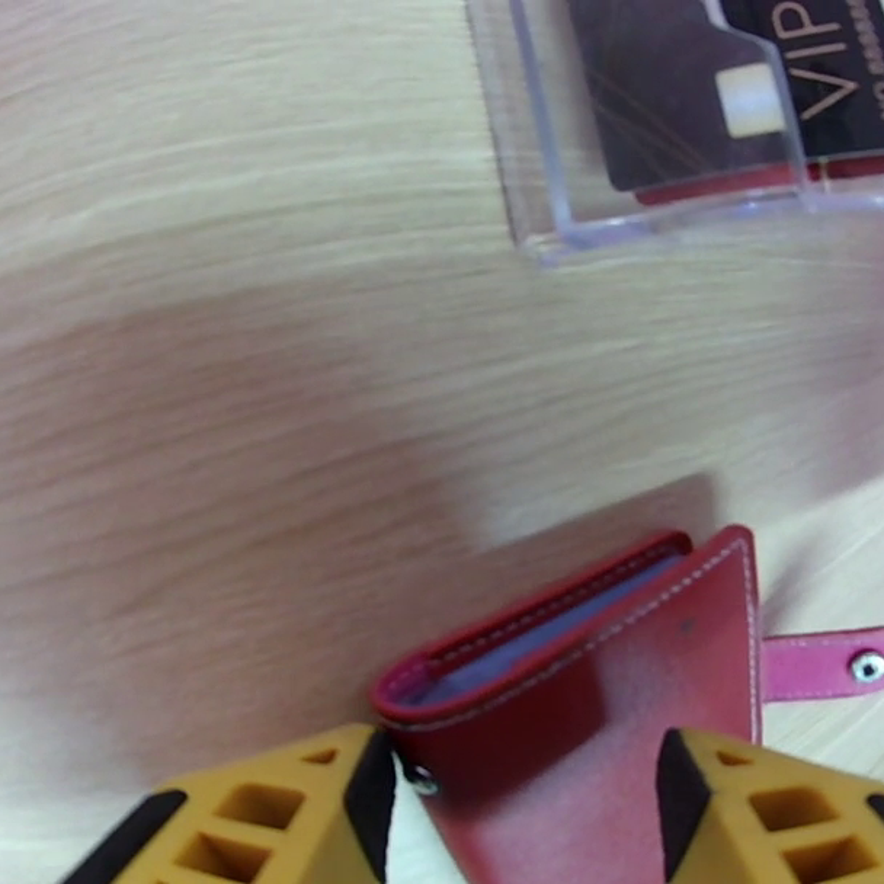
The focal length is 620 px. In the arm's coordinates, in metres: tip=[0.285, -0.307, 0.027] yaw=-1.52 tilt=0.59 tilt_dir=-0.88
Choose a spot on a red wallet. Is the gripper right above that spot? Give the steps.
Red wallet: at (529, 720)
Where the gripper would land: (520, 744)
Offset right in the picture ~ 0.001 m
Offset up in the picture ~ 0.004 m
Picture right, in the arm's axes = (cos(yaw), sin(yaw)) = (cos(-1.52), sin(-1.52)) = (0.051, -0.999)
Picture up, in the arm's axes = (-sin(yaw), cos(yaw)) = (0.999, 0.051)
Move = offset right * picture right + offset up * picture up = 0.001 * (0.051, -0.999) + 0.004 * (0.999, 0.051) = (0.004, -0.001) m
Target = tip + move = (0.285, -0.307) + (0.004, -0.001) = (0.289, -0.308) m
Length of the move = sqrt(0.004**2 + (-0.001)**2) = 0.004 m
Lined up (within 0.02 m)? 0.004 < 0.02, so yes
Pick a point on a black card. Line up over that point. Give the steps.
Black card: at (852, 96)
Where the gripper would land: (520, 744)
Offset right in the picture ~ 0.033 m
Offset up in the picture ~ 0.101 m
Picture right, in the arm's axes = (cos(yaw), sin(yaw)) = (cos(-1.52), sin(-1.52)) = (0.051, -0.999)
Picture up, in the arm's axes = (-sin(yaw), cos(yaw)) = (0.999, 0.051)
Move = offset right * picture right + offset up * picture up = 0.033 * (0.051, -0.999) + 0.101 * (0.999, 0.051) = (0.103, -0.028) m
Target = tip + move = (0.285, -0.307) + (0.103, -0.028) = (0.388, -0.335) m
Length of the move = sqrt(0.103**2 + (-0.028)**2) = 0.107 m
Lined up already (within 0.02 m)? 0.107 >= 0.02, so no
